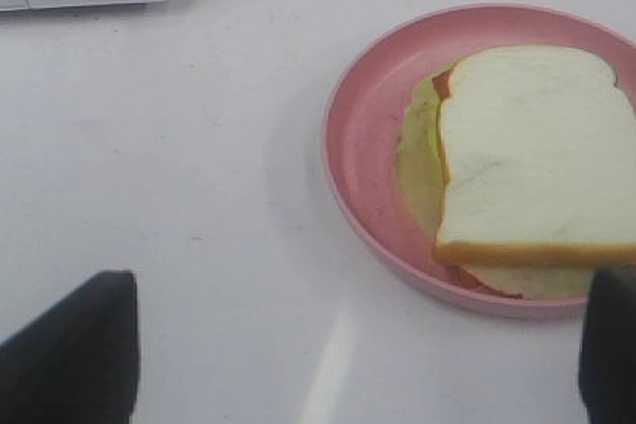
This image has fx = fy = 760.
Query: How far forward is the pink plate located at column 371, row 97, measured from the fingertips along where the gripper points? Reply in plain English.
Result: 13.2 inches from the fingertips.
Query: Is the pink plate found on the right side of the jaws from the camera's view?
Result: Yes.
